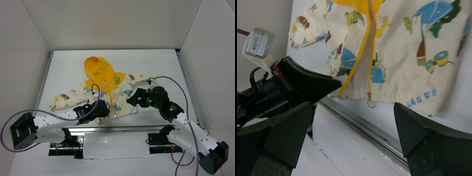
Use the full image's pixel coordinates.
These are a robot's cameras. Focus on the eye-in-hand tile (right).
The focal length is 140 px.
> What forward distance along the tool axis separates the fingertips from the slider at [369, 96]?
Around 11.9 centimetres.
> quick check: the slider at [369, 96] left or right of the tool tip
Right.
